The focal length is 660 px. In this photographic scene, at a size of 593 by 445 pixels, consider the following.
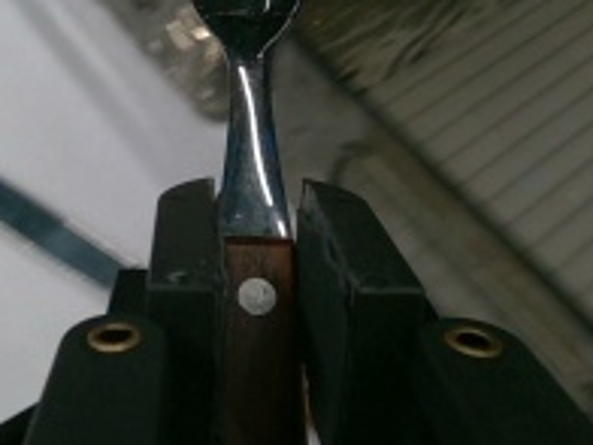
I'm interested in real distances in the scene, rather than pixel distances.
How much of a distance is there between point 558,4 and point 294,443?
0.258 metres

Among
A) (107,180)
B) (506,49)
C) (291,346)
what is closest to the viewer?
(291,346)

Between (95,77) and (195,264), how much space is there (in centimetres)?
19.4

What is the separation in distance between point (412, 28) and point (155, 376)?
0.761 ft

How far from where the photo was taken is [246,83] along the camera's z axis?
0.337 ft

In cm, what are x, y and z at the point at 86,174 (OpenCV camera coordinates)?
(-7.6, -1.7, 22.8)

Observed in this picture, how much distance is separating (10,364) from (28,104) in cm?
10.0

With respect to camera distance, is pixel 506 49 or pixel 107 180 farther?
pixel 506 49

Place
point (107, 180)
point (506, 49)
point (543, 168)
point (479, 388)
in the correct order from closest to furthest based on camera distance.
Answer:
point (479, 388)
point (107, 180)
point (543, 168)
point (506, 49)

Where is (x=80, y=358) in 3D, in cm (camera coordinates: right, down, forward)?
(-2.1, 1.4, 6.3)

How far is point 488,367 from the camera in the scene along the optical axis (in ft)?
0.227

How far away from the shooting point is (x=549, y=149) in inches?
9.97

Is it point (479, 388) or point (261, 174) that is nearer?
point (479, 388)

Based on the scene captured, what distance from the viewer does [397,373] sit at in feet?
0.247

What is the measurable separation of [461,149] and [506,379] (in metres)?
0.190

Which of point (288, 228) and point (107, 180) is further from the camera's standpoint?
point (107, 180)

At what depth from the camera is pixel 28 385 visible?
194 mm

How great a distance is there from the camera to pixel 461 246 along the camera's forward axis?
8.76 inches

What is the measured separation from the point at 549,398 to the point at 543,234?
182 mm

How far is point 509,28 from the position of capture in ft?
0.911

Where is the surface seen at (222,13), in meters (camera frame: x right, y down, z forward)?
(-0.013, -0.035, 0.109)

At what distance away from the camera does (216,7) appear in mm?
109

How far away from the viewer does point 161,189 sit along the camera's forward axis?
0.752ft
